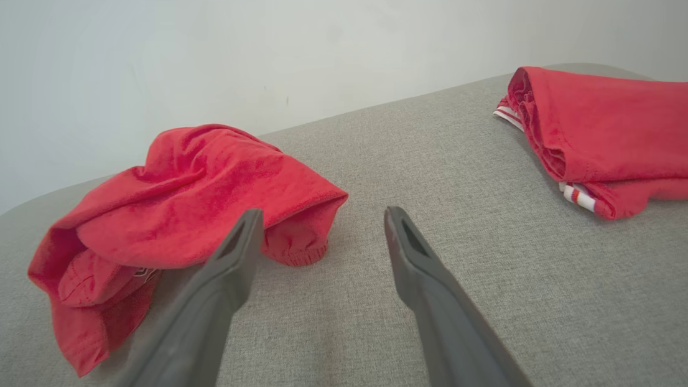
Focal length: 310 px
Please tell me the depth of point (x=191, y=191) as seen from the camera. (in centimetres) 16.7 cm
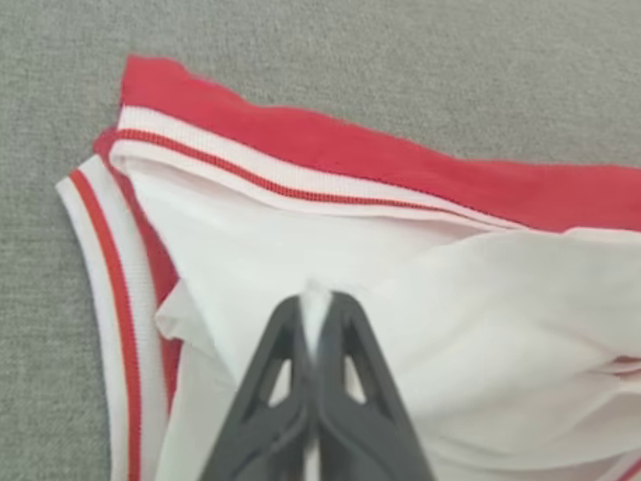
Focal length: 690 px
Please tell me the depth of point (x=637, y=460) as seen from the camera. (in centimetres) 17.7 cm
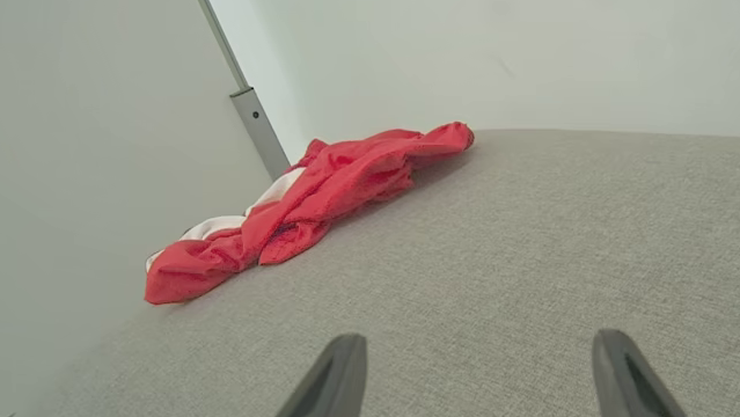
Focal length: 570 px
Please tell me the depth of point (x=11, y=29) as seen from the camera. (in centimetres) 97.3 cm
